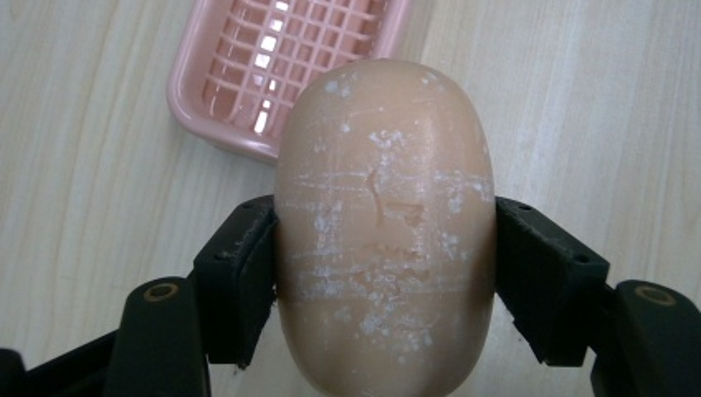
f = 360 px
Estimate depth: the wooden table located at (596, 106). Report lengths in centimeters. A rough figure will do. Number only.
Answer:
17
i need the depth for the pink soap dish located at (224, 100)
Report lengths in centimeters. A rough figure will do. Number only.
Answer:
16
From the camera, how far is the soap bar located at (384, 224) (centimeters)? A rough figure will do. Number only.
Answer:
8
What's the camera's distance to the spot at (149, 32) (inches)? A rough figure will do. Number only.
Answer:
7
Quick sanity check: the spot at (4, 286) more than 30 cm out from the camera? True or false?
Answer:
False.
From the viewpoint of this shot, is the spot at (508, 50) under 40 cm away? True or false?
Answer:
True.
